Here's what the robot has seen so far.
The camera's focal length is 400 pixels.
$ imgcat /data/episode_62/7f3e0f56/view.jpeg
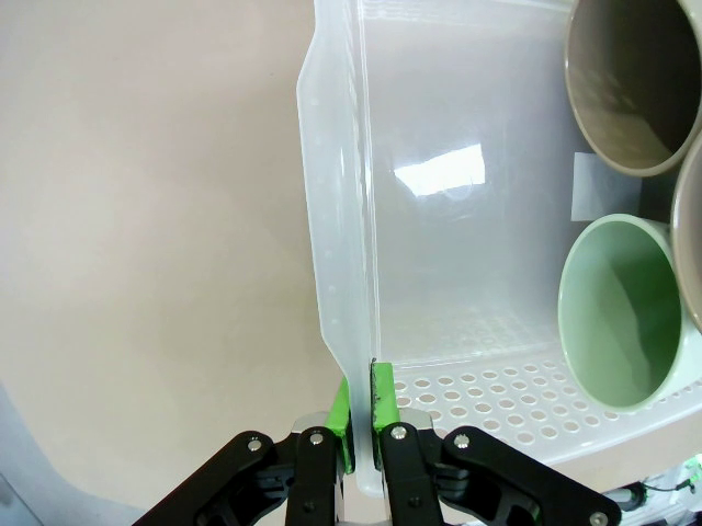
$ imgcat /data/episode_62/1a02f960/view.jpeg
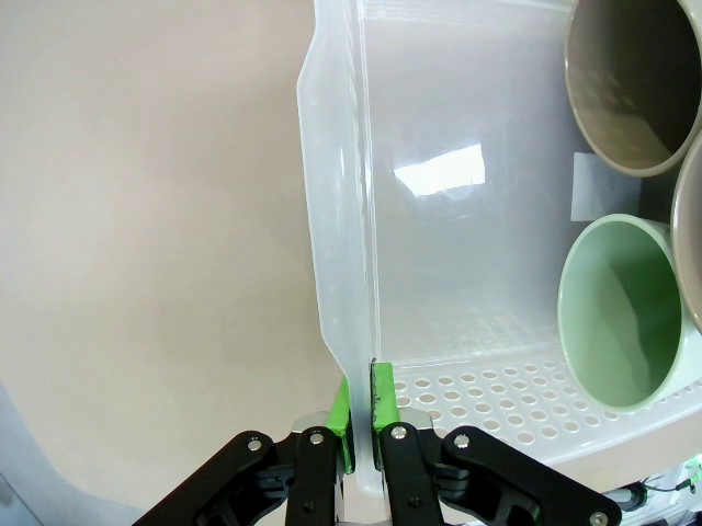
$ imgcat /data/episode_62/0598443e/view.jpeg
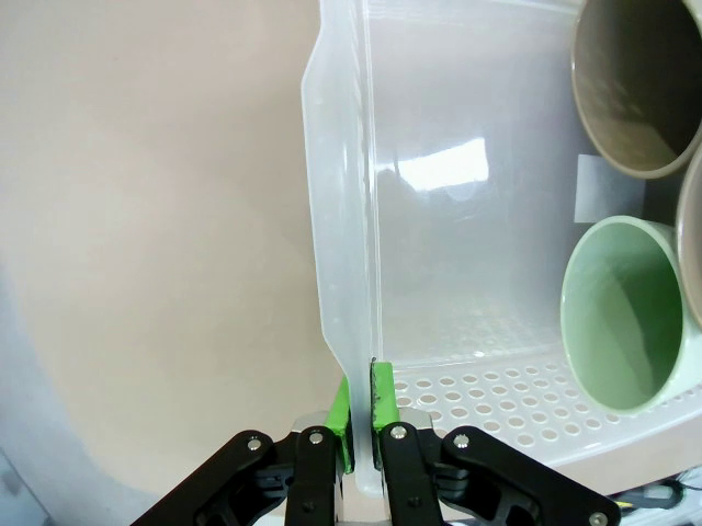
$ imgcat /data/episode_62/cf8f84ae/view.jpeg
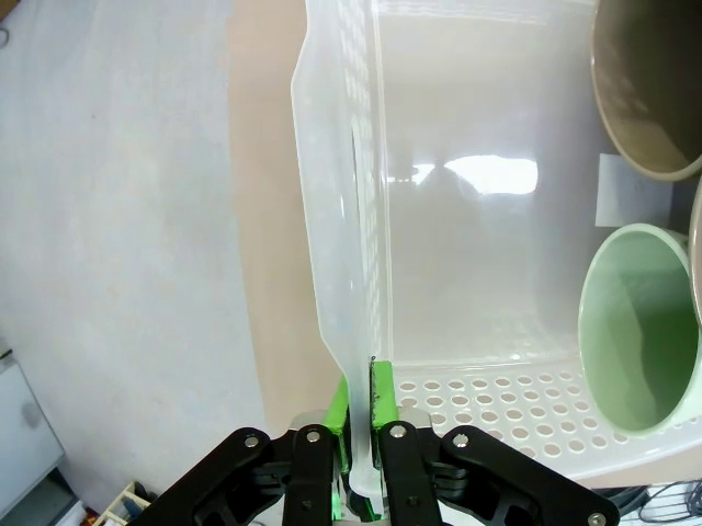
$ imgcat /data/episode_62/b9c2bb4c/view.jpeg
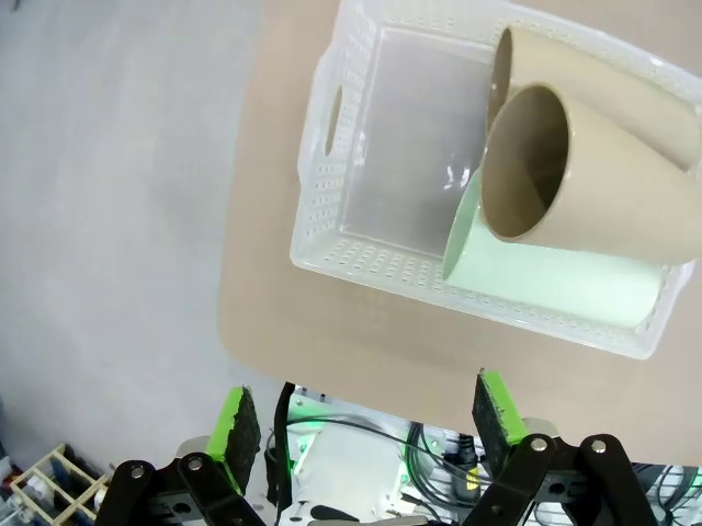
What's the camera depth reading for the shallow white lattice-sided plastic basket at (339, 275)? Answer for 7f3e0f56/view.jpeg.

0.106 metres.

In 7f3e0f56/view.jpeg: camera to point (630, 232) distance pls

0.144 metres.

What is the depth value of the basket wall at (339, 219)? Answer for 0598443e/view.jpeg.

0.104 metres.

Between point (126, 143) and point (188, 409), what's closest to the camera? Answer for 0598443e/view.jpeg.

Point (126, 143).

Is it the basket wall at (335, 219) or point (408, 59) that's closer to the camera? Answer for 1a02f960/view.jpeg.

The basket wall at (335, 219).

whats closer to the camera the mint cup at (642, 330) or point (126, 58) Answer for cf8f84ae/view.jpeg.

The mint cup at (642, 330).

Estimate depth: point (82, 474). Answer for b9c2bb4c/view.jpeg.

2.081 metres.

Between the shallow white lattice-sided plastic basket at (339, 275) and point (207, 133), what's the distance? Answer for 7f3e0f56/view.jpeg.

0.142 metres.

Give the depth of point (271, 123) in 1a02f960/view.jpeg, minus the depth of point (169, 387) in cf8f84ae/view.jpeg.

-1.508 metres.

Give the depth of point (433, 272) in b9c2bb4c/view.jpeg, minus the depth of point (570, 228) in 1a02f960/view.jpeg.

0.129 metres.

